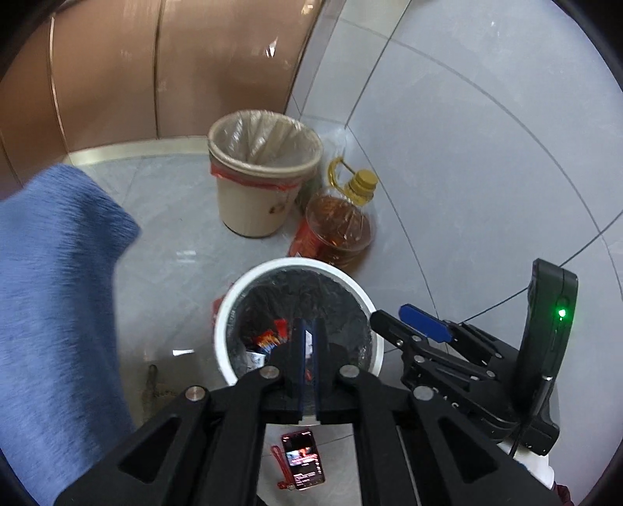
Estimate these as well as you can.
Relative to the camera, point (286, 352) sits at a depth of 9.5 cm.
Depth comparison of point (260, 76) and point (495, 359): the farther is point (260, 76).
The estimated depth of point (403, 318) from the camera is 21.5 cm.
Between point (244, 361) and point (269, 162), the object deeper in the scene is point (269, 162).
